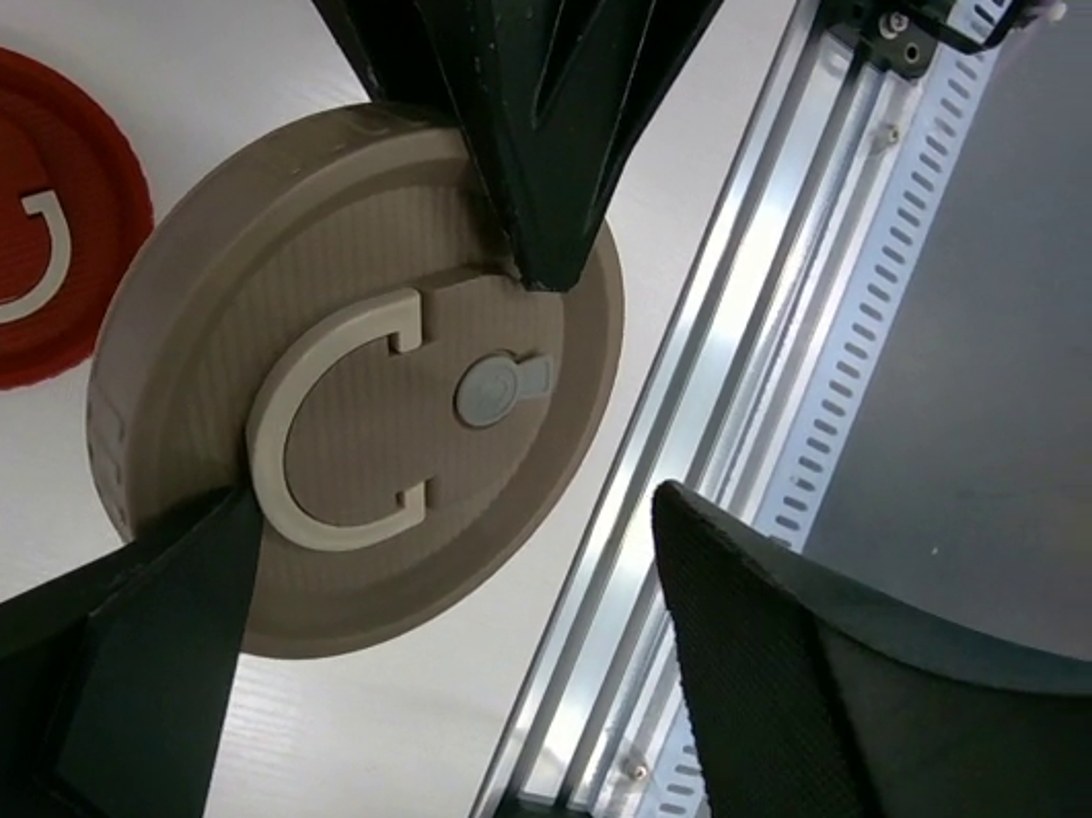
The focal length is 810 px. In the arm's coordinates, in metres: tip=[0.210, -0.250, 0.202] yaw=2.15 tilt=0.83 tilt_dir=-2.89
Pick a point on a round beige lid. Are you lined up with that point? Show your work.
Round beige lid: pixel (321, 338)
Going straight down, the gripper lands at: (428, 490)
Error right in the picture ≈ -0.024 m
Error up in the picture ≈ 0.030 m
Picture right, in the arm's axes = (cos(yaw), sin(yaw)) = (cos(2.15), sin(2.15)) = (-0.547, 0.837)
Picture up, in the arm's axes = (-sin(yaw), cos(yaw)) = (-0.837, -0.547)
Move = error right * picture right + error up * picture up = -0.024 * (-0.547, 0.837) + 0.030 * (-0.837, -0.547) = (-0.012, -0.036) m
Target = tip + move = (0.210, -0.250) + (-0.012, -0.036) = (0.198, -0.286) m
Distance to move = sqrt((-0.012)^2 + (-0.036)^2) = 0.038 m
Lined up (within 0.02 m)? 0.038 >= 0.02, so no
